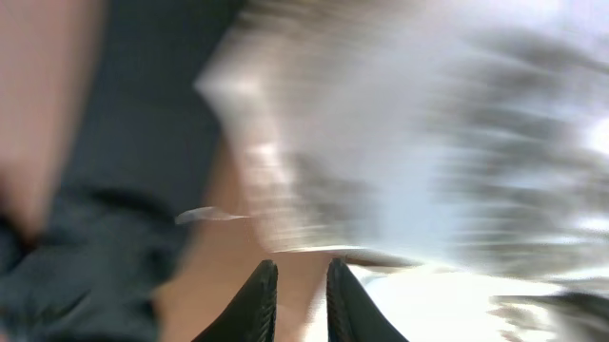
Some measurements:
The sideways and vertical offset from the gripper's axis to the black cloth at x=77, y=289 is 269 mm left and 211 mm down.
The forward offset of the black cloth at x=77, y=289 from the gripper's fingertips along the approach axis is 199 mm.
